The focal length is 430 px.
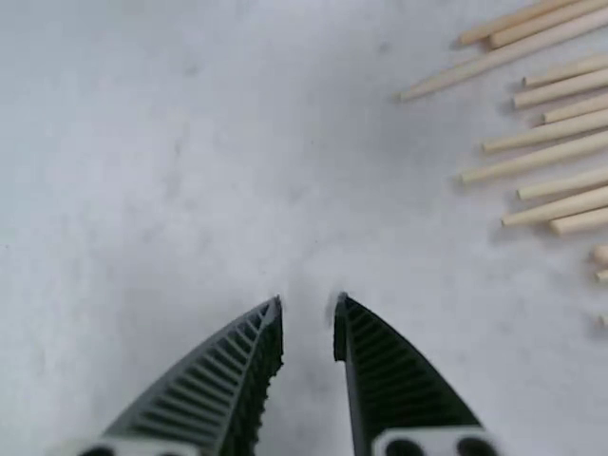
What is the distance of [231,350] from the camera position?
11.5 centimetres

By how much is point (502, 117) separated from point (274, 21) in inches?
4.53

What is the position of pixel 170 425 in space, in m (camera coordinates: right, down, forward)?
(-0.027, 0.039, 0.087)

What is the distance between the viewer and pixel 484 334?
158 millimetres

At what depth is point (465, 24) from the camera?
181 millimetres

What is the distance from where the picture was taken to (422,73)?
0.605 ft

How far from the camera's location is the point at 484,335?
0.518 ft

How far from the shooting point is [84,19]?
253 millimetres

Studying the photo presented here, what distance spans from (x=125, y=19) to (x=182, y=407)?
0.230m

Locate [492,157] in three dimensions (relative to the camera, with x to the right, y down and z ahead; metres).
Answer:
(0.074, -0.029, 0.170)

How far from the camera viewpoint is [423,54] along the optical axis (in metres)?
0.186

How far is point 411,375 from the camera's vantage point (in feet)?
0.330

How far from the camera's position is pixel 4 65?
0.867 ft

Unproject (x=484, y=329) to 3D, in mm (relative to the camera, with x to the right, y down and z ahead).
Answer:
(67, 36, 158)
